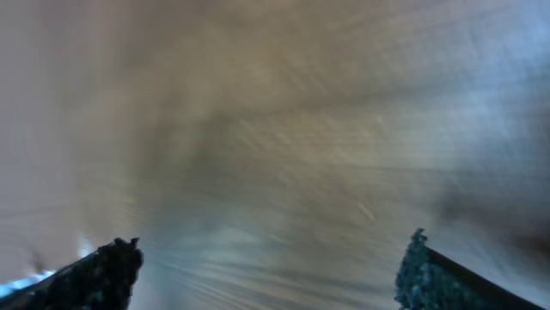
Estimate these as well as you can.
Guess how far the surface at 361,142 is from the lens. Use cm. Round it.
13 cm.
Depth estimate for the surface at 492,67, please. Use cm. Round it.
10 cm.
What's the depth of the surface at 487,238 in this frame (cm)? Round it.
10 cm.
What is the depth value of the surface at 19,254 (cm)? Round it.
63 cm.
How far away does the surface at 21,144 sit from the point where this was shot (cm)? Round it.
64 cm.
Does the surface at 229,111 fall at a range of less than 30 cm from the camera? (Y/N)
Y.
